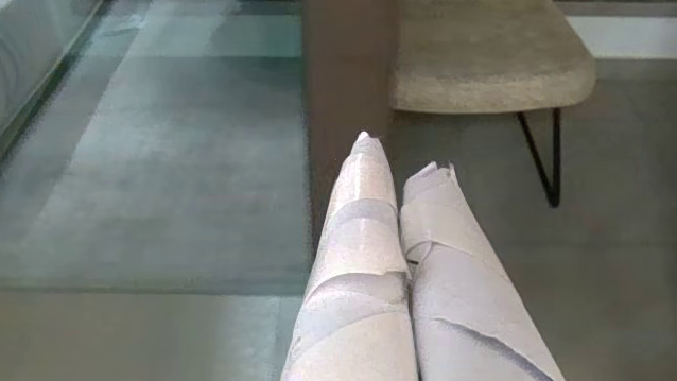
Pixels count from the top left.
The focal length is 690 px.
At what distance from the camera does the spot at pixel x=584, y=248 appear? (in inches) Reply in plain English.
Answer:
From the viewpoint of this photo, the spot at pixel x=584, y=248 is 66.3 inches away.
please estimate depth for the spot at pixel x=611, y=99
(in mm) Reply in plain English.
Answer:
The camera sees the spot at pixel x=611, y=99 at a depth of 2136 millimeters.
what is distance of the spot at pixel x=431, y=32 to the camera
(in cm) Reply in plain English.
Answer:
The distance from the camera to the spot at pixel x=431, y=32 is 176.8 centimeters.
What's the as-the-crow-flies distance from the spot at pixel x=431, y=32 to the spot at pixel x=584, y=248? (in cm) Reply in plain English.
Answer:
Going straight from the spot at pixel x=431, y=32 to the spot at pixel x=584, y=248 covers 65.9 centimeters.
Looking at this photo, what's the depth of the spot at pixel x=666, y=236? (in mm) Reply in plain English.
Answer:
The camera sees the spot at pixel x=666, y=236 at a depth of 1706 millimeters.
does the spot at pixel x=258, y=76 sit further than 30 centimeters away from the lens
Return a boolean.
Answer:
True
